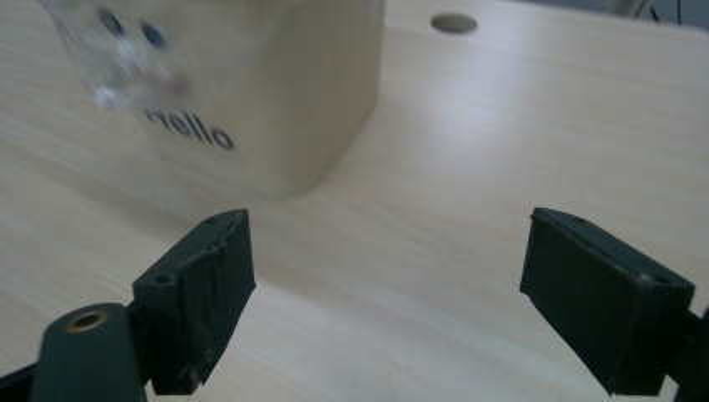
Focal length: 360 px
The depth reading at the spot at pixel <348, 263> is 20.8 cm.
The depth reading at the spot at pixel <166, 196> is 24.1 cm.
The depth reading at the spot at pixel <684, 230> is 21.7 cm.
